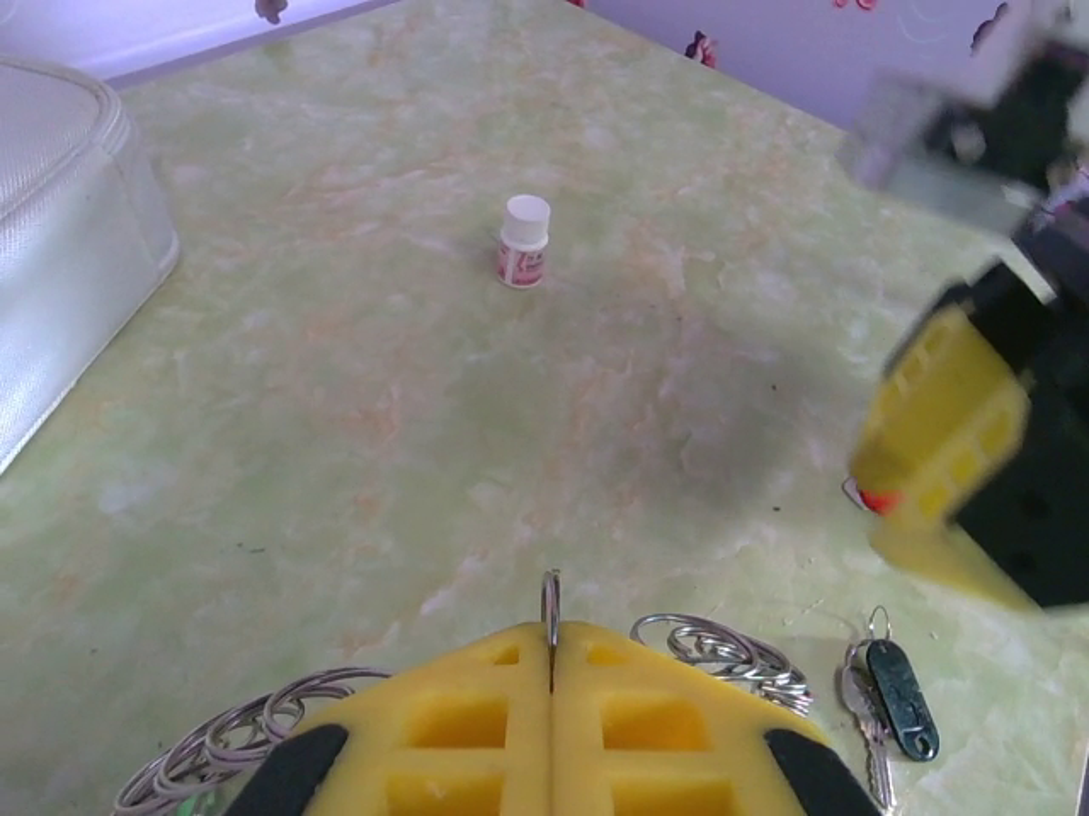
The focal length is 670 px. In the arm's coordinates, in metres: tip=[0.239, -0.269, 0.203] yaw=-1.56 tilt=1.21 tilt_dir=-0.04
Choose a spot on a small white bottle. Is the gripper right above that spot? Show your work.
Small white bottle: pixel (523, 238)
Spot straight below the gripper: below the image
Error right in the image ≈ -0.001 m
Error up in the image ≈ 0.287 m
Image right, in the arm's axes = (cos(yaw), sin(yaw)) = (cos(-1.56), sin(-1.56)) = (0.011, -1.000)
Image up, in the arm's axes = (-sin(yaw), cos(yaw)) = (1.000, 0.011)
Move = error right × image right + error up × image up = -0.001 × (0.011, -1.000) + 0.287 × (1.000, 0.011) = (0.287, 0.004) m
Target = tip + move = (0.239, -0.269) + (0.287, 0.004) = (0.526, -0.265) m
Length of the move = √(0.287² + 0.004²) = 0.287 m
Lined up (within 0.02 m)? 0.287 ≥ 0.02, so no
